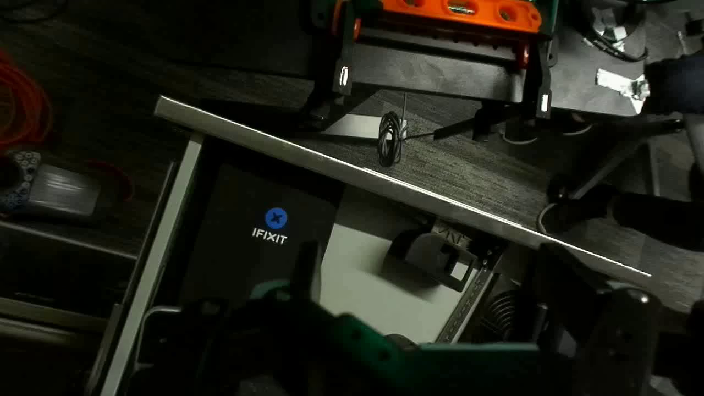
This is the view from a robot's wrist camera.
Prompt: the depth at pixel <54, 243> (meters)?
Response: 0.80 m

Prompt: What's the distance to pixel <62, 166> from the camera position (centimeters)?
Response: 101 cm

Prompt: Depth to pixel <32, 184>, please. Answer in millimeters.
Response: 967 mm

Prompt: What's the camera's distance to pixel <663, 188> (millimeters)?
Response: 1664 mm

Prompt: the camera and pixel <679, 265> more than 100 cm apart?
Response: yes

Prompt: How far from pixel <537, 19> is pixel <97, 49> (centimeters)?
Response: 110 cm

